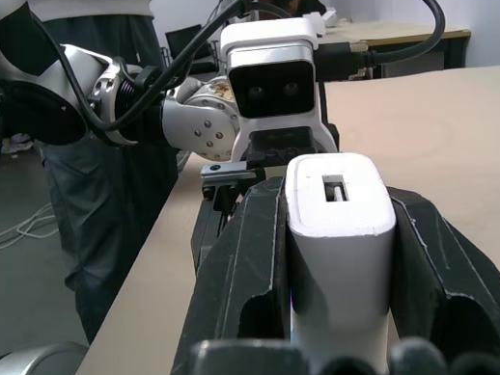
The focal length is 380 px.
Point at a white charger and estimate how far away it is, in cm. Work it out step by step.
Location: (339, 203)
Endpoints: (291, 267), (390, 261)
Size in pixels = sqrt((390 - 291)^2 + (267 - 261)^2) = 99 px
Physical size: about 1.9 cm
Distance from the camera = focal length * physical size / size in pixels = 380 * 1.9 / 99 = 7.3 cm
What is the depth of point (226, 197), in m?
0.188
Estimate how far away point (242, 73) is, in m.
0.175
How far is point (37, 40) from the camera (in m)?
0.282
